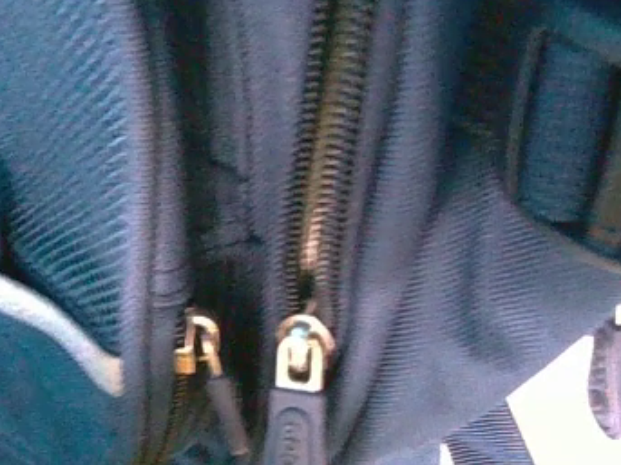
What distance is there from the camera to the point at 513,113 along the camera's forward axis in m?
0.099

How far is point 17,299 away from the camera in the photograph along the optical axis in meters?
0.152

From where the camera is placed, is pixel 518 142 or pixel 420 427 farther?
pixel 420 427

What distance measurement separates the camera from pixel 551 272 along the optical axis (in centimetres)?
11.4

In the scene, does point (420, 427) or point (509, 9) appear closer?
point (509, 9)

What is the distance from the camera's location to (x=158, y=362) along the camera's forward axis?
0.134m

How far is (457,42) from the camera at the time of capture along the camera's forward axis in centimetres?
9.7

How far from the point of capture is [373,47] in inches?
3.90

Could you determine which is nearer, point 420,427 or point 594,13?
point 594,13

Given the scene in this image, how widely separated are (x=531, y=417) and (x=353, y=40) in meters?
0.104

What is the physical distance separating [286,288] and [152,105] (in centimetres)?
3.7

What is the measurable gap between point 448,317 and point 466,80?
0.042 metres

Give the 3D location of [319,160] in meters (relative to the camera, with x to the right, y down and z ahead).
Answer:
(0.002, -0.011, 0.108)

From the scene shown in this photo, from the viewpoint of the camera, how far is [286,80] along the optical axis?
0.105 m

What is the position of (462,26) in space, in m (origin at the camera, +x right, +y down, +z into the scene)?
(0.021, -0.028, 0.097)

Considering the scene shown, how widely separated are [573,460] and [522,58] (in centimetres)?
10.3

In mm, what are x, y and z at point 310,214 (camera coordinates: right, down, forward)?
(0, -3, 113)

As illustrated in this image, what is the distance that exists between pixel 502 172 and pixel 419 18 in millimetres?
27

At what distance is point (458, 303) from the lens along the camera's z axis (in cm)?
12.0

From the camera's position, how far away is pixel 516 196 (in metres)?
0.107
